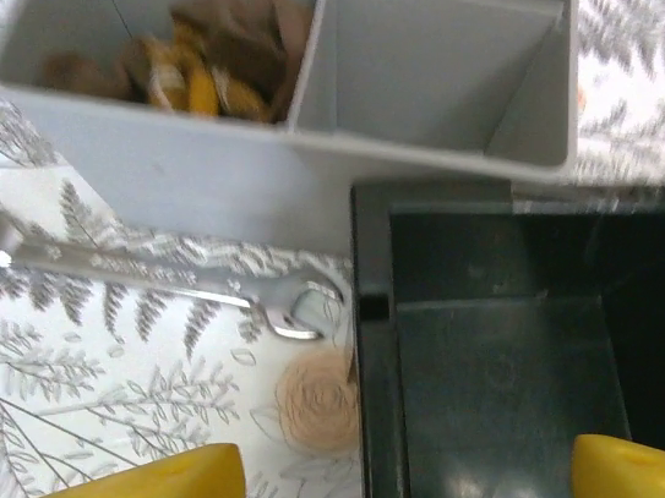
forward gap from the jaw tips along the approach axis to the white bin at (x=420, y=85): 125 millimeters.
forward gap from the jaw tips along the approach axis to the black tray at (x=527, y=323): 103 millimeters.
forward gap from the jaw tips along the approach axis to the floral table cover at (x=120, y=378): 72 millimeters.
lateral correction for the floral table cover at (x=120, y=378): Left.
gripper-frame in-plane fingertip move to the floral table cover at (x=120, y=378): Left 103 millimeters, down 33 millimeters.
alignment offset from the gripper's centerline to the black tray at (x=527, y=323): Right 52 millimeters, down 28 millimeters.
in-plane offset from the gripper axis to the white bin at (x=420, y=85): Right 7 millimeters, up 63 millimeters.
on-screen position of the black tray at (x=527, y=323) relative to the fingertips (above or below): Above.
